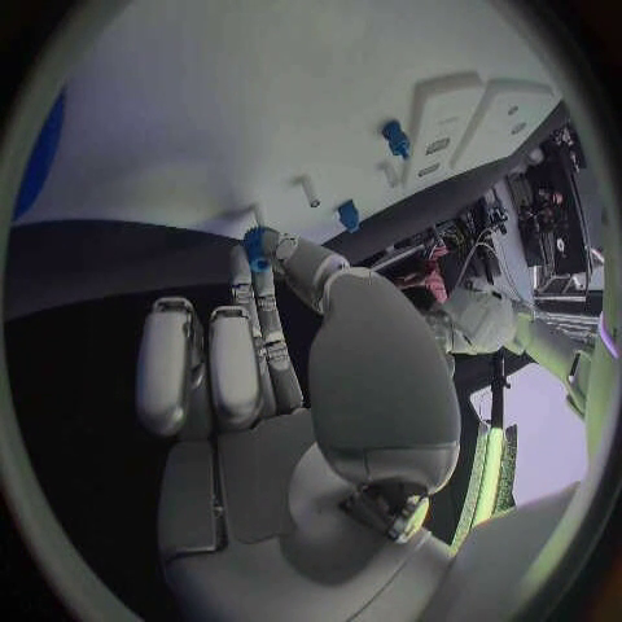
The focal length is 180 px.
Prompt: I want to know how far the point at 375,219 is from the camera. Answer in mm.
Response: 256 mm

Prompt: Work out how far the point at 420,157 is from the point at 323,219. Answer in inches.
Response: 5 in

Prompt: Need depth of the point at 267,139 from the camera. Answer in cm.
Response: 7 cm

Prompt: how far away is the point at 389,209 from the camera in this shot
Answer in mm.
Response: 232 mm

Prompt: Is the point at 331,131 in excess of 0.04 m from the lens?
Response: yes

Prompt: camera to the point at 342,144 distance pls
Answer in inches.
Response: 4 in

